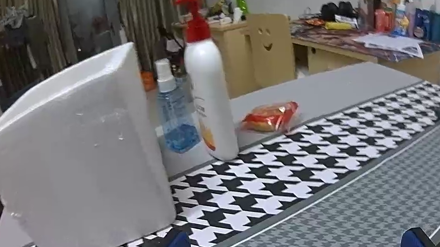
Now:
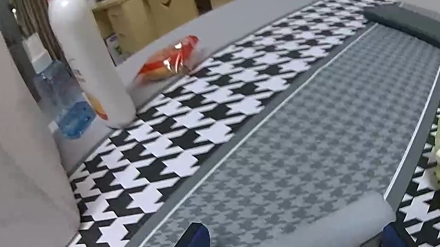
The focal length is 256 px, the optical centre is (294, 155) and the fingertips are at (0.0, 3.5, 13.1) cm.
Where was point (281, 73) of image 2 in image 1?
[357, 155]
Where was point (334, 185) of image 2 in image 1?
out of view
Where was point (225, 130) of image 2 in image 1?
[306, 189]
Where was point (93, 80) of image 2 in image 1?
[213, 119]
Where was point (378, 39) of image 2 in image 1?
out of view
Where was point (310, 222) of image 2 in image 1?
out of view
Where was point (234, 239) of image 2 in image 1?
out of view
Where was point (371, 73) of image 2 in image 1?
[425, 170]
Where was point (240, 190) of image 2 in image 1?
[307, 235]
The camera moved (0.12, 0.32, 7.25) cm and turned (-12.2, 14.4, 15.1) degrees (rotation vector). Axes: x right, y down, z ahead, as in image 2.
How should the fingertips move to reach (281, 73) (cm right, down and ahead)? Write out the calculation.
In image 1: (357, 155)
Lens distortion: too large to triangulate
Depth by eye: about 23.6 cm
Right of the camera: about -1.3 cm
Down from the camera: about -7.9 cm
Offset = (right, down, depth) - fingertips = (-1.3, -7.9, 23.6) - (0.0, 3.5, 13.1) = (-1.3, -11.4, 10.5) cm
Is that point where the fingertips would close? no
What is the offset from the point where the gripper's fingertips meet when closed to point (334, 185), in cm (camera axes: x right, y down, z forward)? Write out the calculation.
In image 1: out of view, so can't triangulate
Depth by eye: about 15.3 cm
Right of the camera = (x - centre x) * depth / focal length = (334 - 294) * 15.3 / 256 = 2.4 cm
Down from the camera = (y - centre y) * depth / focal length = (185 - 155) * 15.3 / 256 = 1.8 cm
Offset = (right, down, depth) - fingertips = (2.4, 1.8, 15.3) - (0.0, 3.5, 13.1) = (2.4, -1.7, 2.2) cm
Is that point where the fingertips would close? no
